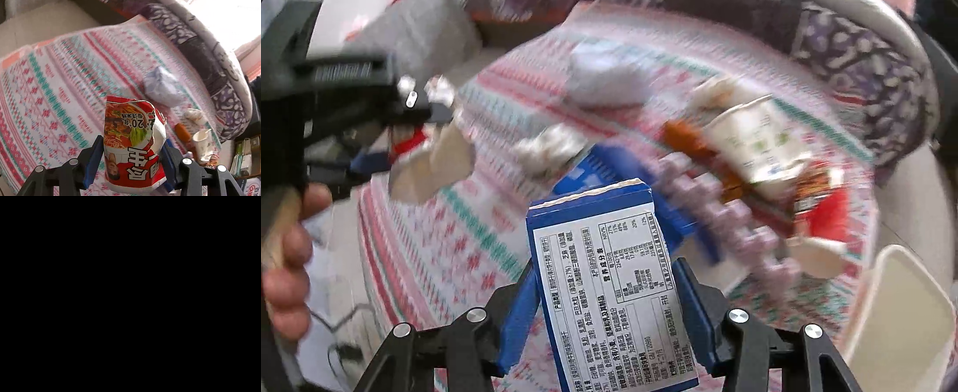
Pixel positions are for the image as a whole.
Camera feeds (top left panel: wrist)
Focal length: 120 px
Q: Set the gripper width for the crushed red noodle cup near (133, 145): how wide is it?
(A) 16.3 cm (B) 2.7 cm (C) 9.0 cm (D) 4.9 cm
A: (D) 4.9 cm
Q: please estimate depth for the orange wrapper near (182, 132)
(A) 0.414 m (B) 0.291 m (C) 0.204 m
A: (B) 0.291 m
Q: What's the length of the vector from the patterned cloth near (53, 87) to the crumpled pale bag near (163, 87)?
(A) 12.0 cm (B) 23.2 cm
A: (B) 23.2 cm
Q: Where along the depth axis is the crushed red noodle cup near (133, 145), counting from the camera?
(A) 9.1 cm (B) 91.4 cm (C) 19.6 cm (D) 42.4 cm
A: (A) 9.1 cm
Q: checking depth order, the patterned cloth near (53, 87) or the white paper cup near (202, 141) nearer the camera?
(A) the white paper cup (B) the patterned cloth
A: (B) the patterned cloth
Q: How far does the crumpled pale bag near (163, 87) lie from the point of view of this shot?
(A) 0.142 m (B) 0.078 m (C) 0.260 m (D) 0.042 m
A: (C) 0.260 m
